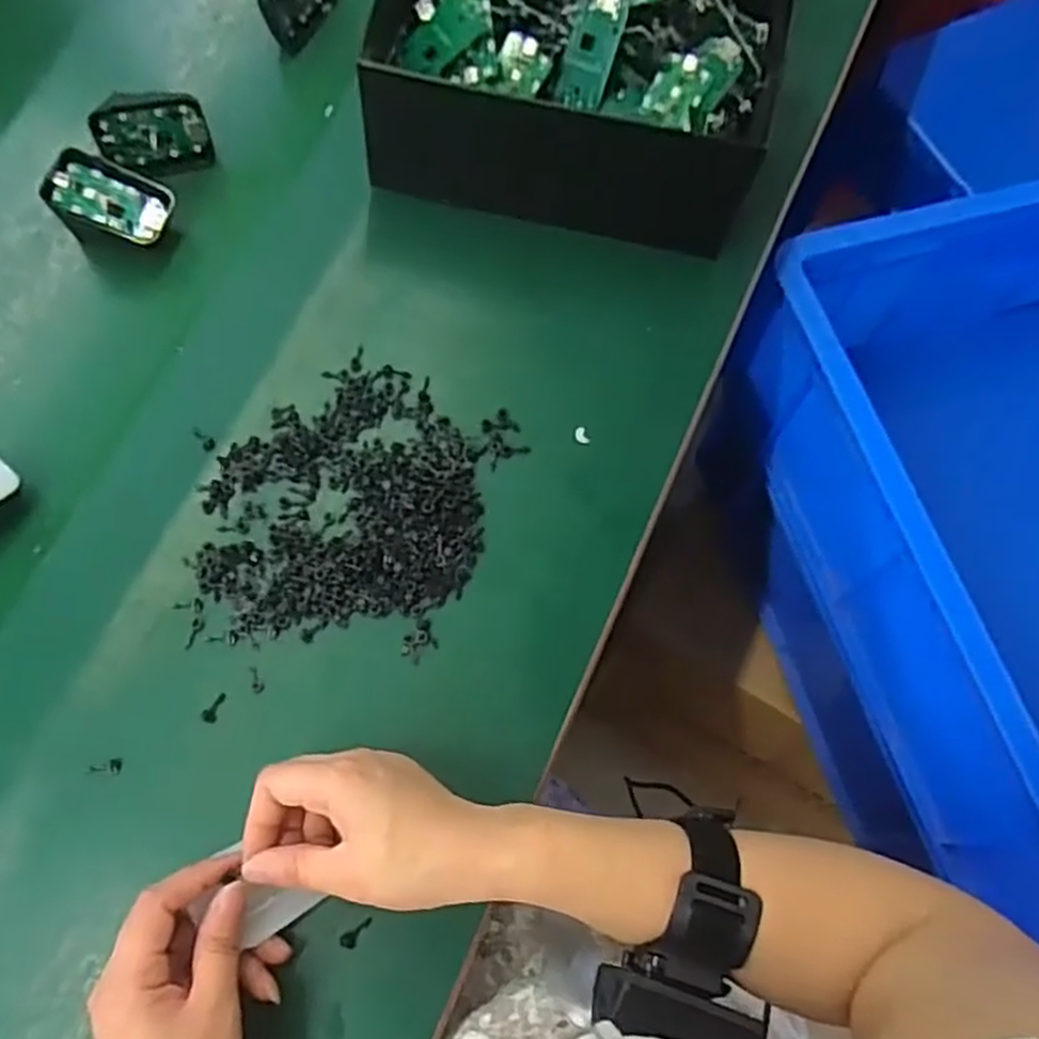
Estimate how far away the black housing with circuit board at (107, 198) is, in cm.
50.4
